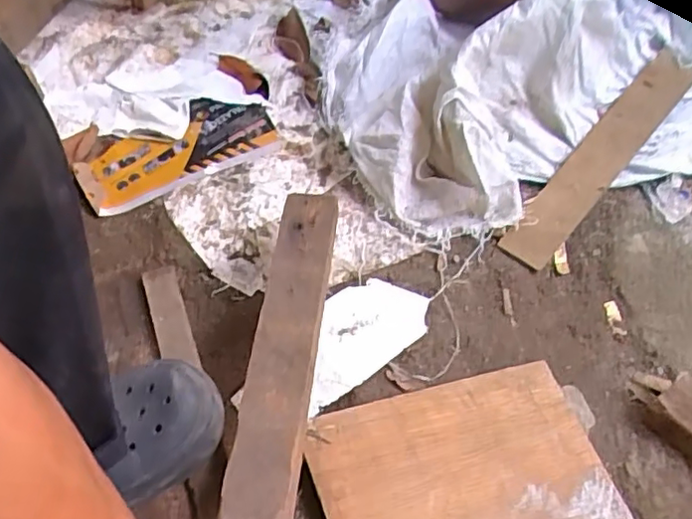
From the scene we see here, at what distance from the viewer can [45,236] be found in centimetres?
30.6

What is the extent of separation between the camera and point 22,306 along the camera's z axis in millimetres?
321

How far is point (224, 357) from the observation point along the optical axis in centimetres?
71.4

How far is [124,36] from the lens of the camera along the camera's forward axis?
1043 mm

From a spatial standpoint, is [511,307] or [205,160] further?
[205,160]

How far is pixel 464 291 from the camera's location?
76.4 cm

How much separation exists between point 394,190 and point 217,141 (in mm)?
274

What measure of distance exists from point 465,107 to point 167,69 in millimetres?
496

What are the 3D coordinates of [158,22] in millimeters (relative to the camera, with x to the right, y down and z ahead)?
(-327, -414, 1068)

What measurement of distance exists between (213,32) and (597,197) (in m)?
0.676

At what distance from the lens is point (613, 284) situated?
30.70 inches

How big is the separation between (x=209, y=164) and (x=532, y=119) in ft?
1.470

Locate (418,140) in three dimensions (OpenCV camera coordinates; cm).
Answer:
(9.0, -15.0, 80.6)

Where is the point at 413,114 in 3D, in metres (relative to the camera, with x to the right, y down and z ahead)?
(0.084, -0.183, 0.805)

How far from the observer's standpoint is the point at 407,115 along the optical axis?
802 mm

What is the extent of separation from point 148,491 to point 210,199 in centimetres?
40.7

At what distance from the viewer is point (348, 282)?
0.762 metres

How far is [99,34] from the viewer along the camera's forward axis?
1.025 meters

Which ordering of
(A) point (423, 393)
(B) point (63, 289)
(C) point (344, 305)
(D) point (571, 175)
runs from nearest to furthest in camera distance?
(B) point (63, 289) < (A) point (423, 393) < (C) point (344, 305) < (D) point (571, 175)

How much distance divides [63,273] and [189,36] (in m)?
0.827

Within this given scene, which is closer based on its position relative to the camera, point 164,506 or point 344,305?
point 164,506

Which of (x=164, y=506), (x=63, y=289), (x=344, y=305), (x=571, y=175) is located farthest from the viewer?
(x=571, y=175)

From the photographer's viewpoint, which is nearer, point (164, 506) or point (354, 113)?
point (164, 506)
